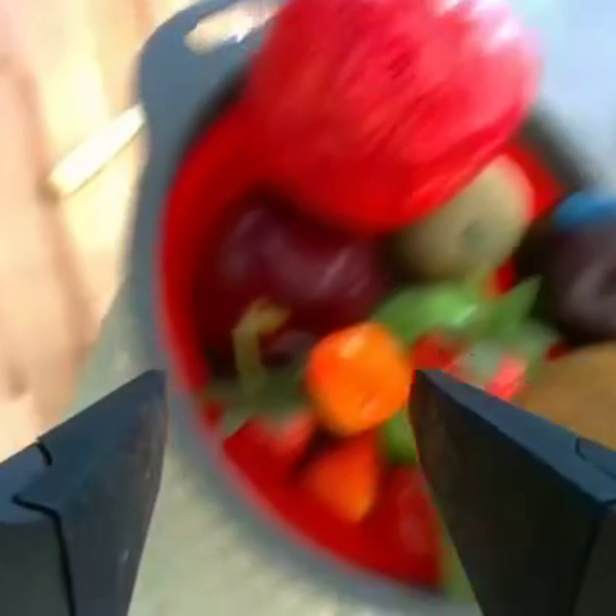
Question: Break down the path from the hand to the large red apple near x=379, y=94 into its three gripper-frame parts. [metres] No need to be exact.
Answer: Right by 0.02 meters; up by 0.06 meters; forward by 0.05 meters.

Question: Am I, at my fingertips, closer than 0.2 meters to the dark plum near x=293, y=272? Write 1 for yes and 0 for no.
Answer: 1

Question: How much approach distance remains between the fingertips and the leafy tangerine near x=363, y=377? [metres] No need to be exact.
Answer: 0.06 meters.

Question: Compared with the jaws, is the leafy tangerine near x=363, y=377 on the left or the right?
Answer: Right.

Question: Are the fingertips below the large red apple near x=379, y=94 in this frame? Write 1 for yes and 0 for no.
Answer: 1.

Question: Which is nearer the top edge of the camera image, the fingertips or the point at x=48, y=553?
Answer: The fingertips.

